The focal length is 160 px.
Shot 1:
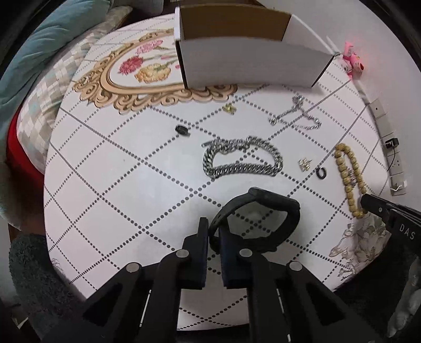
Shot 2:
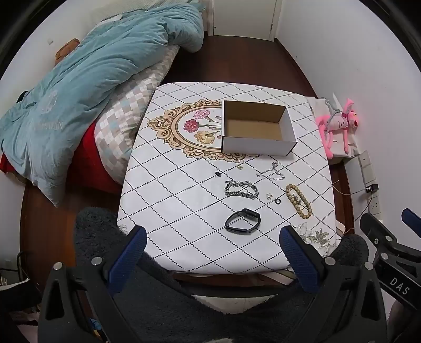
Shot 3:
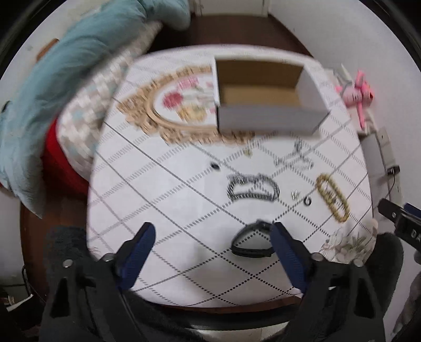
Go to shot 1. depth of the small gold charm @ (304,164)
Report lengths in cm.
15.4 centimetres.
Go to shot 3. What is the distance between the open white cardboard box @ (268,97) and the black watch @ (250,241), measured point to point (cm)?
26.4 centimetres.
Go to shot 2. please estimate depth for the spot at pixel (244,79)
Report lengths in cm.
118.8 centimetres.
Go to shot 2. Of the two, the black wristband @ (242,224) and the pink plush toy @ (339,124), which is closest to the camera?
The black wristband.
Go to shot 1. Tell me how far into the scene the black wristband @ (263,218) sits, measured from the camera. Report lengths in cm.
14.5 centimetres.
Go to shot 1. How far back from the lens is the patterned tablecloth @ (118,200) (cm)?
14.7 centimetres.
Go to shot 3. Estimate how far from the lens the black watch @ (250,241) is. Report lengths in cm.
21.7 centimetres.
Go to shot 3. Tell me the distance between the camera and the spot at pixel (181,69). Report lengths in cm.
31.3 centimetres.
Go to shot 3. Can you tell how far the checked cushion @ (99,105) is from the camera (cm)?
30.5 centimetres.
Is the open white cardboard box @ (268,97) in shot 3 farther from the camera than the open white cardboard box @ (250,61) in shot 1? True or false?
True.
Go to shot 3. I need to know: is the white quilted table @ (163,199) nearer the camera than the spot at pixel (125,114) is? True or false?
True.
